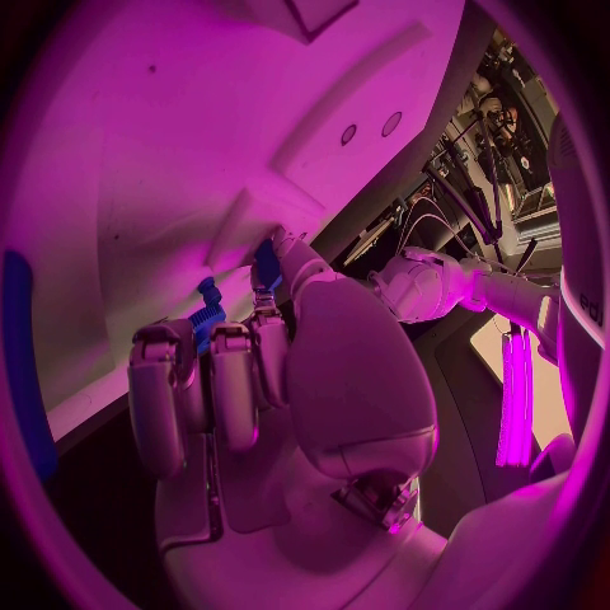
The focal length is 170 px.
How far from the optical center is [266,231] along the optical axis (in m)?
0.116

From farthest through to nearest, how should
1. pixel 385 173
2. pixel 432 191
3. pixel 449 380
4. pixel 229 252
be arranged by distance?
pixel 449 380, pixel 432 191, pixel 385 173, pixel 229 252

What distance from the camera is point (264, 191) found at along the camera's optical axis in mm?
89

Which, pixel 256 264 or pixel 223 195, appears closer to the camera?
pixel 223 195

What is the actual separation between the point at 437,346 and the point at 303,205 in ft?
9.677

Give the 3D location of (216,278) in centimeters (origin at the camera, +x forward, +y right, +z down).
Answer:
(13.0, -6.8, -1.7)

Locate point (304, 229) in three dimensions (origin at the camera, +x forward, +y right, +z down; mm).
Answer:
(159, 4, -58)

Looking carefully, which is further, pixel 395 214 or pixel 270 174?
pixel 395 214

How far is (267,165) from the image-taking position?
76 millimetres

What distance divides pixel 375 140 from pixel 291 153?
0.082m

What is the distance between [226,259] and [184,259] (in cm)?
2.8

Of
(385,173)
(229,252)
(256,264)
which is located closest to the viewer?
(229,252)

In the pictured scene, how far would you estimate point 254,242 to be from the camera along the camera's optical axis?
0.116 metres

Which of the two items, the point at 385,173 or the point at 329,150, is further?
the point at 385,173

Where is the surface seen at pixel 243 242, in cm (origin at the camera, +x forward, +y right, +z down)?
(10.5, -3.7, -3.3)

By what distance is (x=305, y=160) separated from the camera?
8.1 cm

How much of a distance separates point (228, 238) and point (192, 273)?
0.108 feet

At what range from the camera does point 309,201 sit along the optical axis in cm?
13.1

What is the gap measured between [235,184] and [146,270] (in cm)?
5.6

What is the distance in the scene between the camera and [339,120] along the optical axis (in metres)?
0.067

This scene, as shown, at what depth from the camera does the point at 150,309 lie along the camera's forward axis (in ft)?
0.282

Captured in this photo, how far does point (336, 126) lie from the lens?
71 mm

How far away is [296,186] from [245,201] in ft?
0.132
